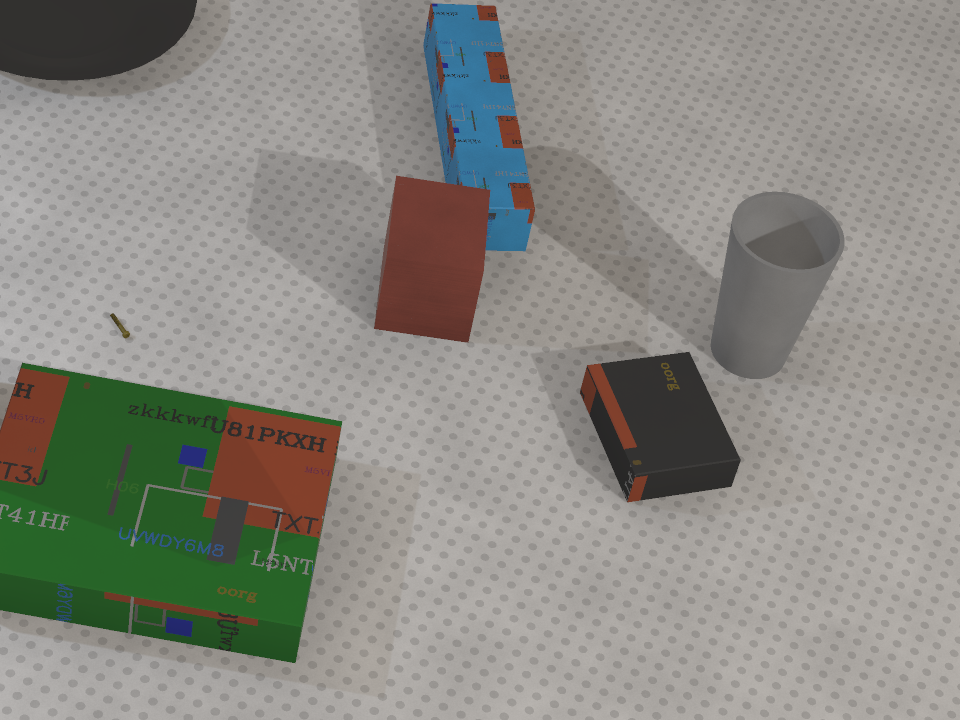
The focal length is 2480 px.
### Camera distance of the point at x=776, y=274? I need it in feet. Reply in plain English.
It's 4.9 feet away.

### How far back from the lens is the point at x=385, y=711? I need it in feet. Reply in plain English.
It's about 4.5 feet away.

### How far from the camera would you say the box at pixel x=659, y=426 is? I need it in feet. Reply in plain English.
It's roughly 4.9 feet from the lens.

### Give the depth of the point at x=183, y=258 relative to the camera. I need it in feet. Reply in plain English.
Somewhere near 5.2 feet.

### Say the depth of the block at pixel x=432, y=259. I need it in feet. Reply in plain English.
Depth: 5.0 feet.

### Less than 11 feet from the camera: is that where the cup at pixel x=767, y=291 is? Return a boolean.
True

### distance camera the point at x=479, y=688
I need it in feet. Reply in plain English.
I'd estimate 4.6 feet.

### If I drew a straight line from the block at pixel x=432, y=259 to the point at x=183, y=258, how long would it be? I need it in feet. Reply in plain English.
I'd say 0.6 feet.

